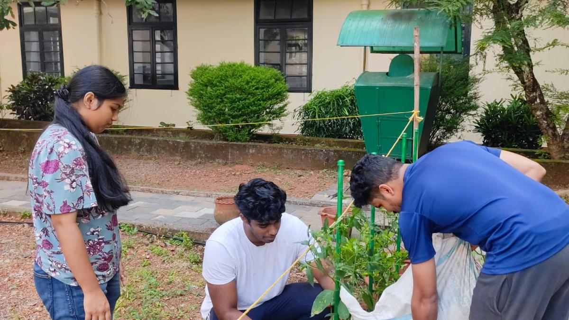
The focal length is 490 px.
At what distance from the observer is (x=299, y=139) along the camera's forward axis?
792 cm

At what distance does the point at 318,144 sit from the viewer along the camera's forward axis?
7.75 m

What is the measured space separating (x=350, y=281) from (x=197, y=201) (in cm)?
374

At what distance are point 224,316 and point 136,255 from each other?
2145 millimetres

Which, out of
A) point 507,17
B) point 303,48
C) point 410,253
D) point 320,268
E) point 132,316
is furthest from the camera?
point 303,48

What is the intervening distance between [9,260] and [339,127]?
5062 mm

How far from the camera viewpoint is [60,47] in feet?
34.7

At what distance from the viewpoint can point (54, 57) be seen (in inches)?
424

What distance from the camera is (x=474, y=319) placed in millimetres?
1863

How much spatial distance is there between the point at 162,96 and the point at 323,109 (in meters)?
3.76

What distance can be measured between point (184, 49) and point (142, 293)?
697 centimetres

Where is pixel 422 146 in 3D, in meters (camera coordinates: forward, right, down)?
(6.21, 1.73, -0.17)

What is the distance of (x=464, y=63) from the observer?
7016 millimetres

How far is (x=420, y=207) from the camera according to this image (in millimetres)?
1766

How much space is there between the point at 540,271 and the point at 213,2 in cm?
866

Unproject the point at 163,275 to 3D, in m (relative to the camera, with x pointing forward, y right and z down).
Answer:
(3.86, -0.94, 0.90)

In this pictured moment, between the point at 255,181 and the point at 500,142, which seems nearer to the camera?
the point at 255,181

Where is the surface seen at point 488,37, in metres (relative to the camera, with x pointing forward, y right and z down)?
(5.29, 2.19, -1.31)

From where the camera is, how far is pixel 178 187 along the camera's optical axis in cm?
654

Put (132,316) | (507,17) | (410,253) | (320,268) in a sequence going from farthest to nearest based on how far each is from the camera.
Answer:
(507,17) > (132,316) > (320,268) > (410,253)

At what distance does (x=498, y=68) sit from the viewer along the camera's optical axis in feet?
21.1

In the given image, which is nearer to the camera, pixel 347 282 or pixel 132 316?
pixel 347 282

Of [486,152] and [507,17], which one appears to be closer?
[486,152]
